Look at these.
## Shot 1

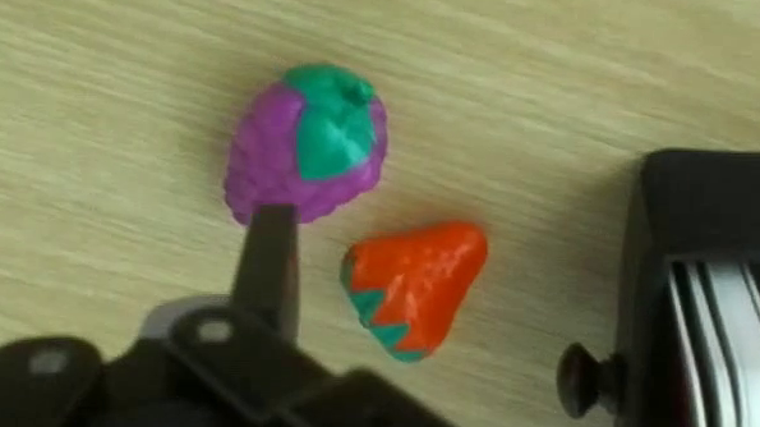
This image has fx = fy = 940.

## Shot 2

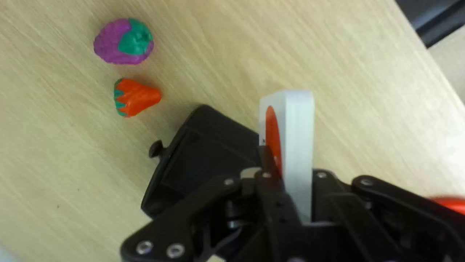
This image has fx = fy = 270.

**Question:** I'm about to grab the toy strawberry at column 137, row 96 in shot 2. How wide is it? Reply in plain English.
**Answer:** The toy strawberry at column 137, row 96 in shot 2 is roughly 45 mm across.

